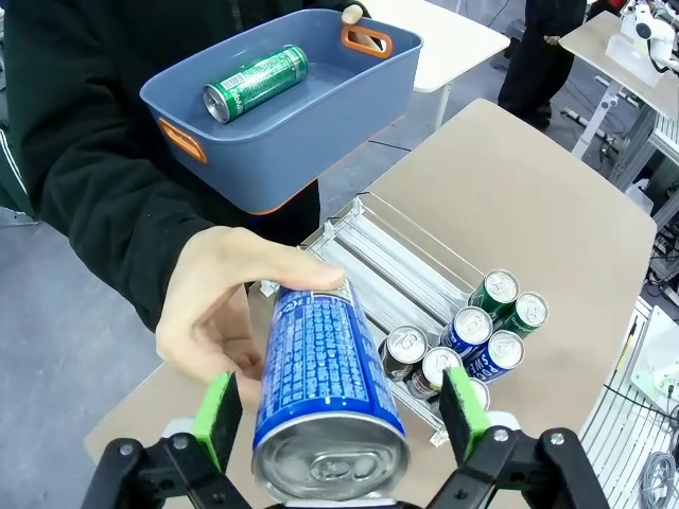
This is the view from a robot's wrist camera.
By my estimate, pixel (521, 463) is 82 millimeters from the camera.
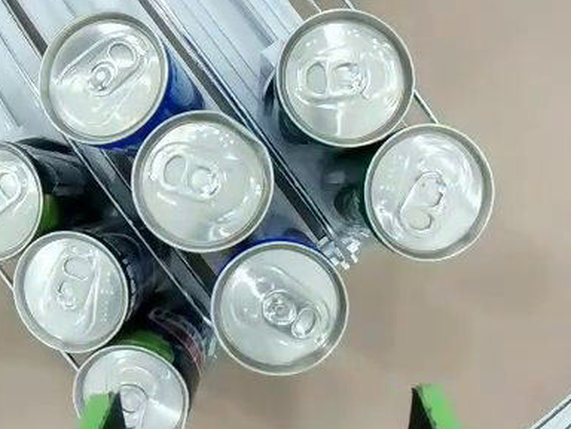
By my estimate, pixel (165, 236) is 191 millimeters from the camera.
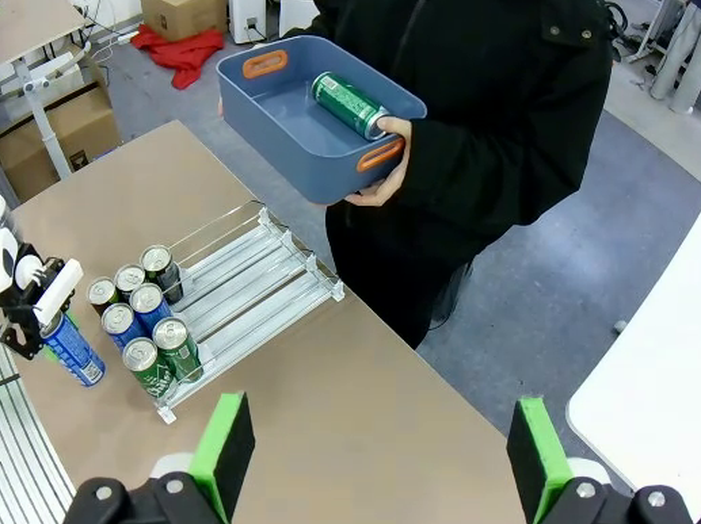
By my estimate, pixel (10, 149) is 1783 millimeters from the camera.
